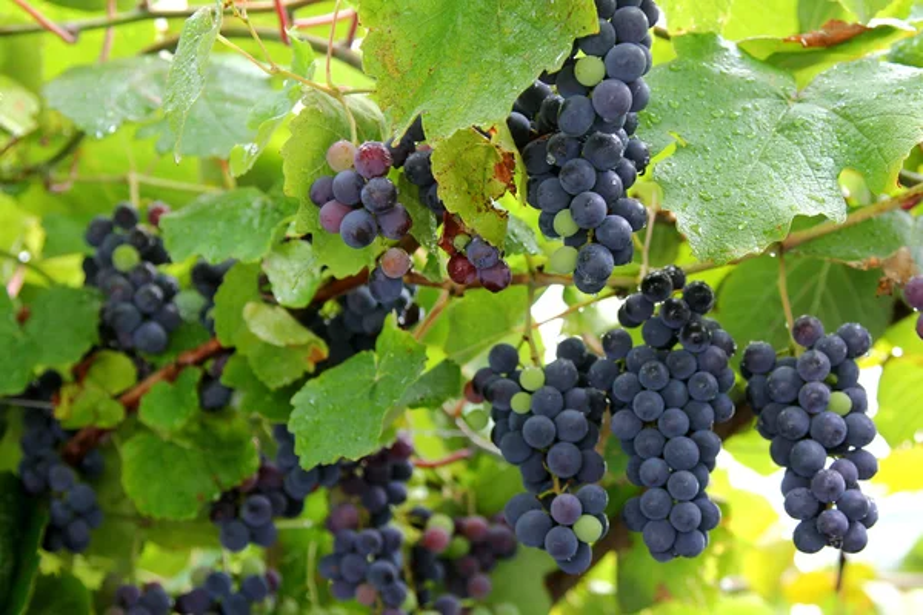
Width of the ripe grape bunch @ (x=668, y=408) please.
That'd be about 0.062 metres.
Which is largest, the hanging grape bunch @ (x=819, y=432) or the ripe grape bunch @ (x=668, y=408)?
The ripe grape bunch comes out bigger.
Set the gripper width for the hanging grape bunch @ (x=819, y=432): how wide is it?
That'd be about 0.055 metres.
